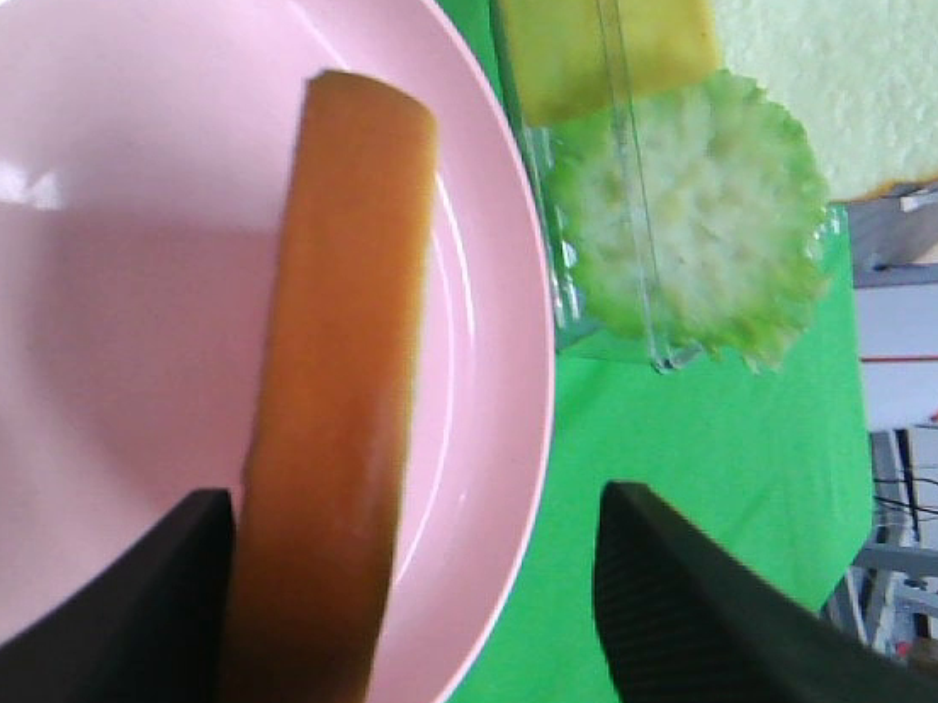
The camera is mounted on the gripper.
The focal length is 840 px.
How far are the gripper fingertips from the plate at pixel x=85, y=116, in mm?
The separation between the fingertips and the plate at pixel x=85, y=116 measures 119 mm.
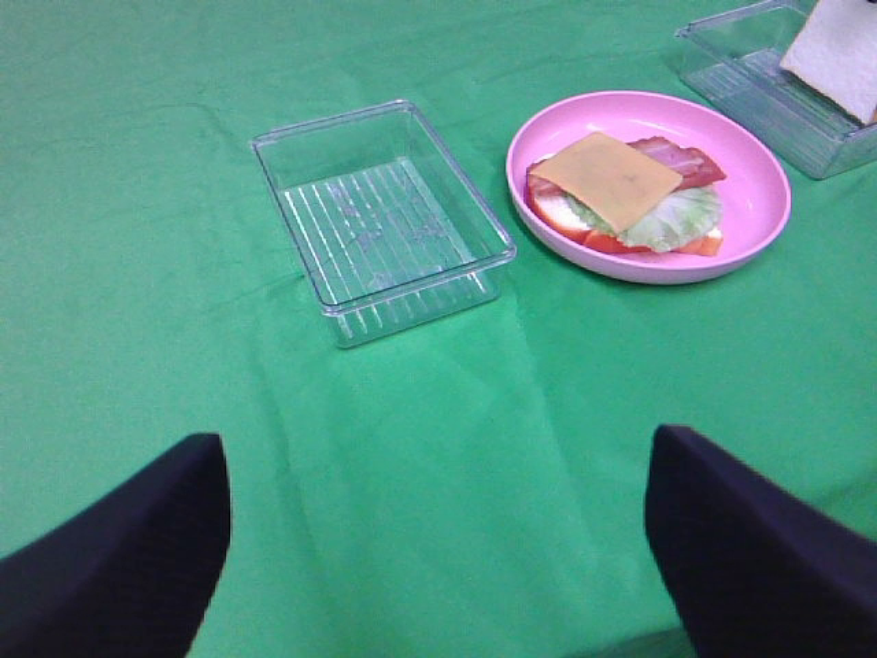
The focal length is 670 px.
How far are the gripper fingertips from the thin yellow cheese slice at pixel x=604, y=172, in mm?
The separation between the fingertips and the thin yellow cheese slice at pixel x=604, y=172 measures 429 mm.
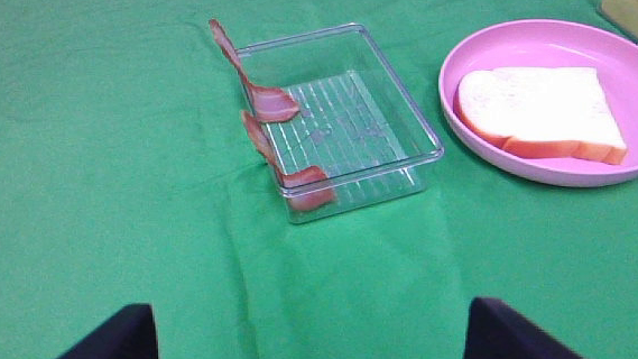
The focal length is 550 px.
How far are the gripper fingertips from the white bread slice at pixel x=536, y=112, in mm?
The separation between the fingertips and the white bread slice at pixel x=536, y=112 measures 425 mm.
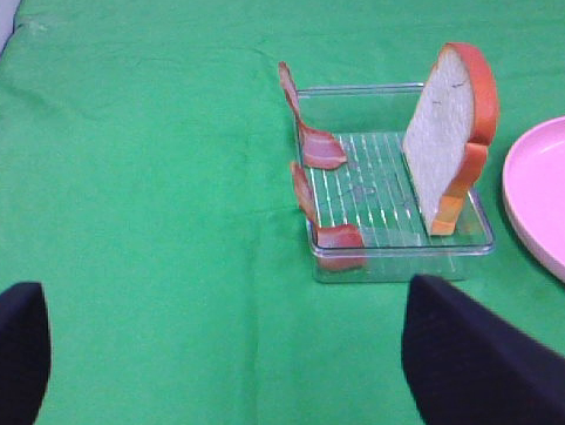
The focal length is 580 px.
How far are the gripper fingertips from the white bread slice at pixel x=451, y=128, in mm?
The separation between the fingertips and the white bread slice at pixel x=451, y=128 measures 371 mm.
